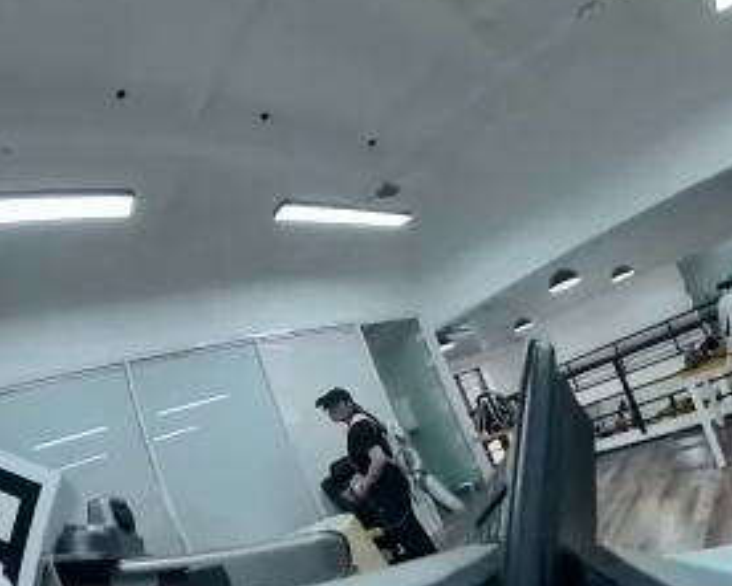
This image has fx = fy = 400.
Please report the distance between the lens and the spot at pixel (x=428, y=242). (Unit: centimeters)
496 centimeters, roughly.

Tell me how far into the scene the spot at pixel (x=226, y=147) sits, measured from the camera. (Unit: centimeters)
About 334 centimeters.

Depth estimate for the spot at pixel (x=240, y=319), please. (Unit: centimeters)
I'd say 379 centimeters.

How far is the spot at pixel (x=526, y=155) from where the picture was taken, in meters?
Around 3.89 meters.

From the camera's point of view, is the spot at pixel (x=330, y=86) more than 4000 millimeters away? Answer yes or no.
no

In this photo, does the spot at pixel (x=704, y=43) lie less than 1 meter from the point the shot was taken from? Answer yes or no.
no

